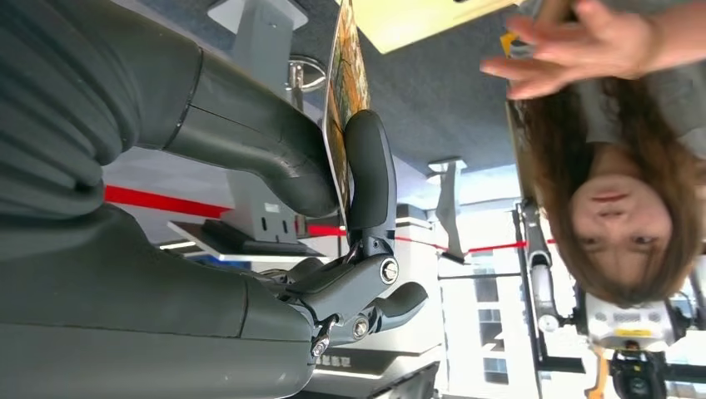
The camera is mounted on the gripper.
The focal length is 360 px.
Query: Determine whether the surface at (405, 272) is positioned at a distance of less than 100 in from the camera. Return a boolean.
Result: false
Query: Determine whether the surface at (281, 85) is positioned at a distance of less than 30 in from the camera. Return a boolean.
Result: false
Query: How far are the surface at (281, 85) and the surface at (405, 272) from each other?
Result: roughly 477 cm
